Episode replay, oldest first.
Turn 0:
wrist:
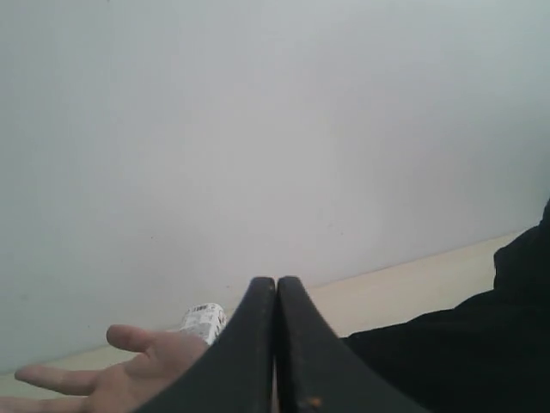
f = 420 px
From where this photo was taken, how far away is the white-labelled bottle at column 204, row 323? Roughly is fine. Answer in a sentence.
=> The depth is 56 centimeters.
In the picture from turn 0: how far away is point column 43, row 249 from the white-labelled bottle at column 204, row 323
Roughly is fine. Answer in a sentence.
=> I get 32 centimeters.
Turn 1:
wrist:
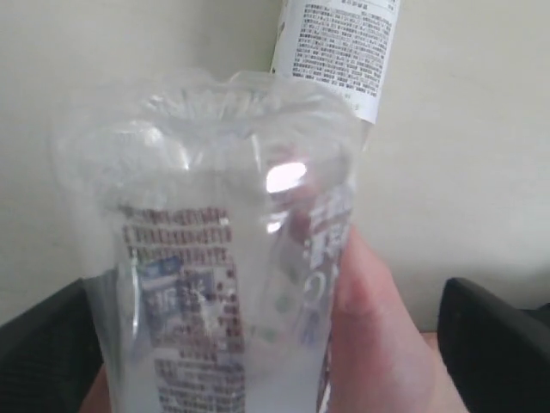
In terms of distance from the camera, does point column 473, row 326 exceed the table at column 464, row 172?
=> no
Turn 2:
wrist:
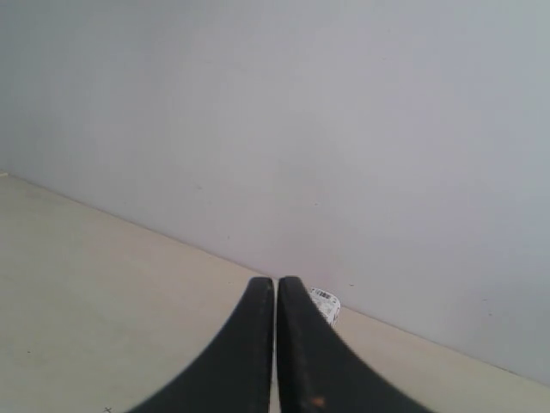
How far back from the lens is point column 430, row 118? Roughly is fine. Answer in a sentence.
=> I'd say 62 centimeters.
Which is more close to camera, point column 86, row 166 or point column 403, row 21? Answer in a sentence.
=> That would be point column 403, row 21.
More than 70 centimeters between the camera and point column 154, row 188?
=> yes
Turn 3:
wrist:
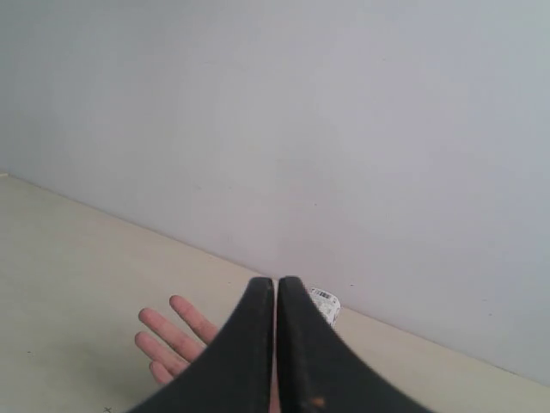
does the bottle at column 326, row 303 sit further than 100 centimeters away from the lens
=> no
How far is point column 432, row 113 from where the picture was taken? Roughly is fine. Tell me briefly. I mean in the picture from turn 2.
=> Depth: 61 centimeters.
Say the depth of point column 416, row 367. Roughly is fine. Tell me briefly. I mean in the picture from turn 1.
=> 11 centimeters, roughly.
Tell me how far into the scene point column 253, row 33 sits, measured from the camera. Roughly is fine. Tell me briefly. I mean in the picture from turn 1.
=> Roughly 27 centimeters.
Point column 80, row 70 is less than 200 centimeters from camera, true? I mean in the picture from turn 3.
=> yes
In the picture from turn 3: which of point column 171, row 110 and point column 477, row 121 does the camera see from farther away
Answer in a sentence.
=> It would be point column 171, row 110.
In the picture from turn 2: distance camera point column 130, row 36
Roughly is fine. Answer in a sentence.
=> The camera is 78 centimeters from point column 130, row 36.
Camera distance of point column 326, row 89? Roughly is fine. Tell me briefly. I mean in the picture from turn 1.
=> Approximately 21 centimeters.
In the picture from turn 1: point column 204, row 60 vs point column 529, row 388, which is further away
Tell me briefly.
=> Point column 204, row 60, I'd say.
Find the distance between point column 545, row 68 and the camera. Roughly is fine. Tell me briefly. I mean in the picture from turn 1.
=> 30 centimeters.
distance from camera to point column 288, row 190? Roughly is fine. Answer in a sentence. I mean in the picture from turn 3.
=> The depth is 74 centimeters.
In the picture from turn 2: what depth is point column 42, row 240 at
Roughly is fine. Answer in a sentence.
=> It's 76 centimeters away.
